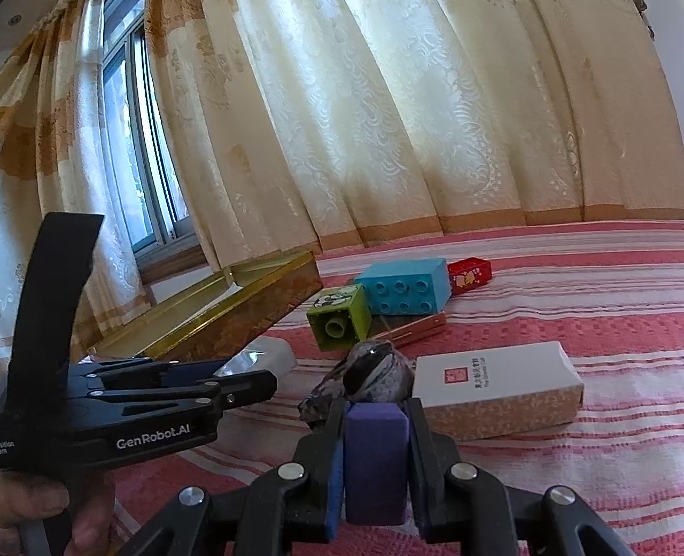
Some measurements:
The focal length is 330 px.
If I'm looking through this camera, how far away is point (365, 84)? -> Roughly 50.6 centimeters.
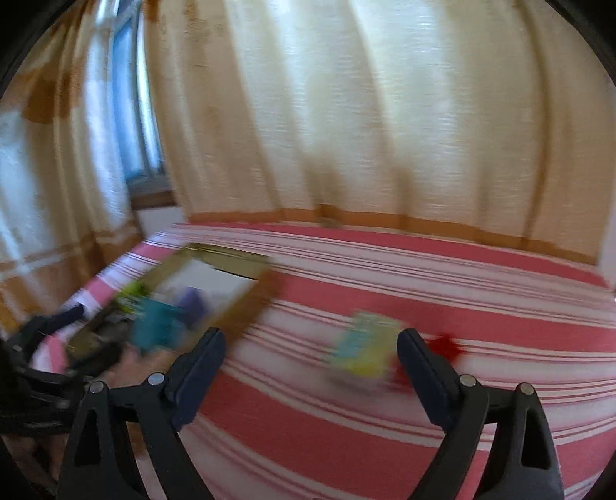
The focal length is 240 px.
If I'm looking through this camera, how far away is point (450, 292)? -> Roughly 27.0 centimeters.
